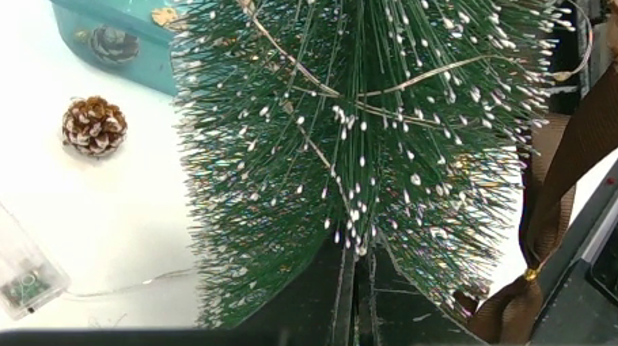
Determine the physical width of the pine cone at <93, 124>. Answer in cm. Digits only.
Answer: 4.3
